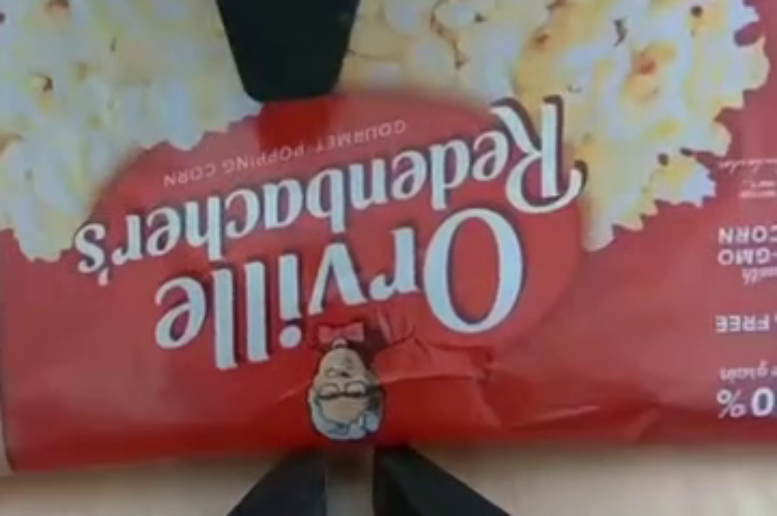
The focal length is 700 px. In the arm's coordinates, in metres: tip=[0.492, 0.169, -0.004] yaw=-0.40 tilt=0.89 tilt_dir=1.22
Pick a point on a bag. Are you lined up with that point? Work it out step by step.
Bag: at (347, 211)
Going straight down, the gripper lands at: (359, 464)
Offset right in the image ≈ -0.002 m
Offset up in the image ≈ 0.024 m
Image right, in the arm's axes = (cos(yaw), sin(yaw)) = (cos(-0.40), sin(-0.40)) = (0.921, -0.389)
Image up, in the arm's axes = (-sin(yaw), cos(yaw)) = (0.389, 0.921)
Move = offset right × image right + offset up × image up = -0.002 × (0.921, -0.389) + 0.024 × (0.389, 0.921) = (0.007, 0.023) m
Goal = tip + move = (0.492, 0.169) + (0.007, 0.023) = (0.499, 0.192) m
Length of the move = √(0.007² + 0.023²) = 0.024 m
Lined up (within 0.02 m)? 0.024 ≥ 0.02, so no
